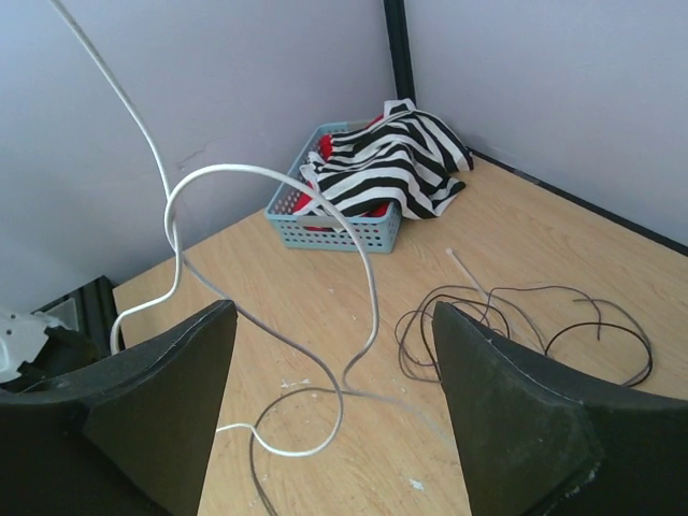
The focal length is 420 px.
estimated depth of pixel (x=507, y=430) = 8.3 centimeters
depth at pixel (x=455, y=77) = 80.8 centimeters
distance camera to pixel (x=94, y=197) = 73.6 centimeters
3D distance between pixel (x=455, y=77) and pixel (x=593, y=220) = 38.1 centimeters
pixel (x=593, y=220) camera distance = 62.4 centimeters
pixel (x=535, y=314) depth = 53.6 centimeters
more distant: pixel (x=286, y=481) or pixel (x=469, y=360) = pixel (x=286, y=481)
